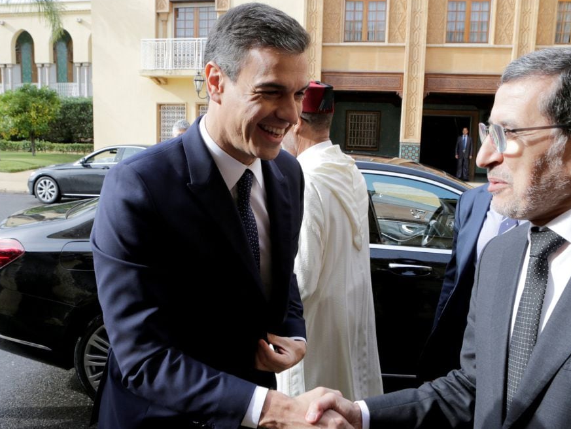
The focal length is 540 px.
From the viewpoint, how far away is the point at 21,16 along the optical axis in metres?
37.1

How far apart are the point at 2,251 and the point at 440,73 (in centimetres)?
1890

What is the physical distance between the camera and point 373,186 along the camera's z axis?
401 cm

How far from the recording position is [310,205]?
2711mm

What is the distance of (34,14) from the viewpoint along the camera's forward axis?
36094mm

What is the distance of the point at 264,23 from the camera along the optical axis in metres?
1.66

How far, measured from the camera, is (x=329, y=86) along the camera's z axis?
3.06 m

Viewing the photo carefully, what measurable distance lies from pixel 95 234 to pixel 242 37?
0.74 m

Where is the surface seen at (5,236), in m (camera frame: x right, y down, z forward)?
(-1.93, 0.15, 3.83)

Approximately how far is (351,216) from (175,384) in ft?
5.05

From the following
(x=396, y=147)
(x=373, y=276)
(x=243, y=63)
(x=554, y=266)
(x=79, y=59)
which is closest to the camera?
(x=554, y=266)

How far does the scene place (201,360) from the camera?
1707 millimetres

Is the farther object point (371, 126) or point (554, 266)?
point (371, 126)

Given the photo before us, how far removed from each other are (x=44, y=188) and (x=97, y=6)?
12.2m

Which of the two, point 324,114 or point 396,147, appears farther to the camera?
point 396,147

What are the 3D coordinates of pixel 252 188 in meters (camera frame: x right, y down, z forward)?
(-0.12, -0.09, 1.96)

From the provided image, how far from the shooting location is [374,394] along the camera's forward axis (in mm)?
2987

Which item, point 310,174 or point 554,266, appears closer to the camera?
point 554,266

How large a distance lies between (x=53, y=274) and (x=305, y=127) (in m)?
1.98

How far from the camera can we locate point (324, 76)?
2103cm

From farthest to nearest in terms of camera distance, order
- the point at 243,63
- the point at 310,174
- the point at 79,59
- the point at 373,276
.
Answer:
the point at 79,59, the point at 373,276, the point at 310,174, the point at 243,63

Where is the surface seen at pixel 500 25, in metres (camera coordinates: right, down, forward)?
(7.81, -6.86, 19.33)

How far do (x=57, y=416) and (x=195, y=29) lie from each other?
20.8 meters
